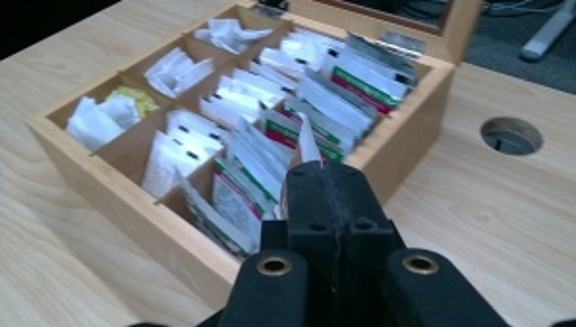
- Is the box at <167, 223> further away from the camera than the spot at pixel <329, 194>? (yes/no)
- yes
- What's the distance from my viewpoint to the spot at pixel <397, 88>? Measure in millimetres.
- 282 millimetres
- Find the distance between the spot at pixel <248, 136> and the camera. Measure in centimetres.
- 25.2 centimetres
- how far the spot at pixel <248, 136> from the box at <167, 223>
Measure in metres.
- 0.069 metres
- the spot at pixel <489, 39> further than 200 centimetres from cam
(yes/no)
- no
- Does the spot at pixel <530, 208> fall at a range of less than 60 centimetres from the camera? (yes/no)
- yes
